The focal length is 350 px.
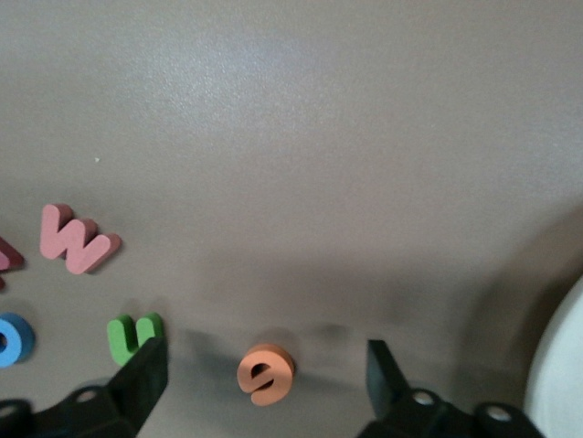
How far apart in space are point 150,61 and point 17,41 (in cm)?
6.4

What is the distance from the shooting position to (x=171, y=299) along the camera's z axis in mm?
170

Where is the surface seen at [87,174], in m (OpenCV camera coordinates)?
(-0.097, -0.021, 0.168)

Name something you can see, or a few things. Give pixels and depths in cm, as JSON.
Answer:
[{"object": "beige plate", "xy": [561, 375], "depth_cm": 13.9}]

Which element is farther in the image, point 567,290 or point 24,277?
point 24,277

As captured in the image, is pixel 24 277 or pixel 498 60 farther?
pixel 24 277

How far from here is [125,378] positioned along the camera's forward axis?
0.387 ft

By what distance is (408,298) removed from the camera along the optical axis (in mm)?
160

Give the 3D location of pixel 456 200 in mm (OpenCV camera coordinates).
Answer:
(73, -8, 155)

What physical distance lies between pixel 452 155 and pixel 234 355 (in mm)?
136

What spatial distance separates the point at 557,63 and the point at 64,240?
23.1 centimetres

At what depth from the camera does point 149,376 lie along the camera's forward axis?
13.1cm

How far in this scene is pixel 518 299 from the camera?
0.15 metres

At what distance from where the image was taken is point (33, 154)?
6.67 inches

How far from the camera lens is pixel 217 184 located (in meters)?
0.16

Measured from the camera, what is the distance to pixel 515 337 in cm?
15.6

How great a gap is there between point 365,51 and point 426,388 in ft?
0.51
